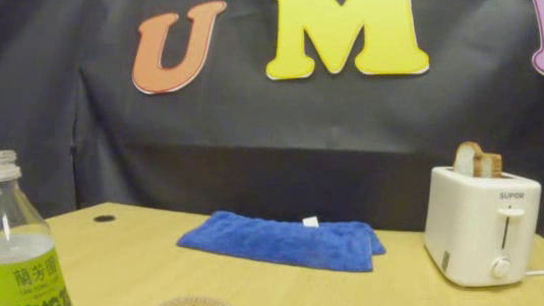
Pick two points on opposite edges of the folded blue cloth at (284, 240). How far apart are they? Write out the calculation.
Real size: about 35.6 cm
Edge pixels: (189, 231), (385, 250)
Apparent size = sqrt((385 - 189)^2 + (250 - 231)^2) = 197 px
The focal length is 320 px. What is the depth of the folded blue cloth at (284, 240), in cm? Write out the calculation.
Distance from the camera = focal length * real size / apparent size = 320 * 35.6 / 197 = 57.8 cm
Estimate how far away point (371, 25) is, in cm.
57.6
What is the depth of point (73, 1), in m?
0.807
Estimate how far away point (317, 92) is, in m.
0.636
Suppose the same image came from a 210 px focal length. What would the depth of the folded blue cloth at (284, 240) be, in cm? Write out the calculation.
Distance from the camera = focal length * real size / apparent size = 210 * 35.6 / 197 = 37.9 cm
